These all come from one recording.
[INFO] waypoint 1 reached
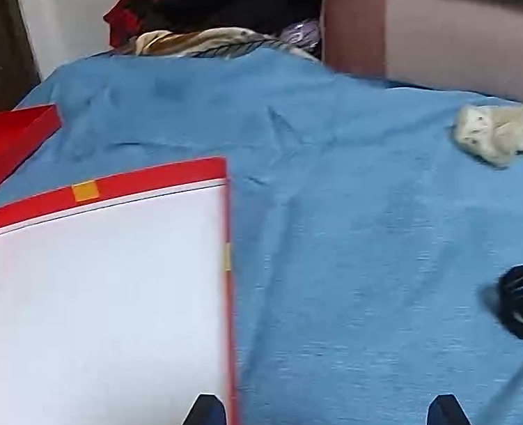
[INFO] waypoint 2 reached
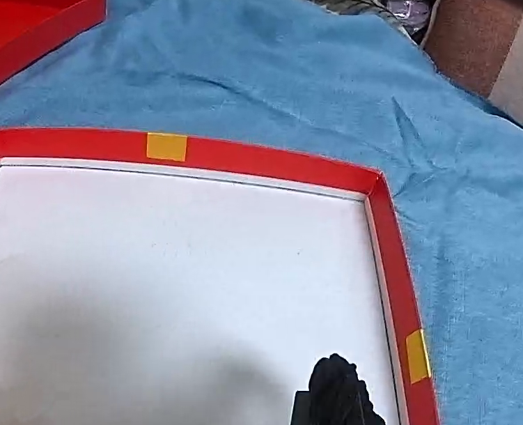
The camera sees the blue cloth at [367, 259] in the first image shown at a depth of 299 mm.
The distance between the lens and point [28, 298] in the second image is 193 mm.
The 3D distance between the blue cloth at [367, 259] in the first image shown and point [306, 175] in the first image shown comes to 122 mm.
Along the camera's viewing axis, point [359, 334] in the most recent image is 213 mm out.
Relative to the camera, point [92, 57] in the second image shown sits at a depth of 375 mm.
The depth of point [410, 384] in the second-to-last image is 217 mm.
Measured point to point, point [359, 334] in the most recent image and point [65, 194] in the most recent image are 190 mm apart.
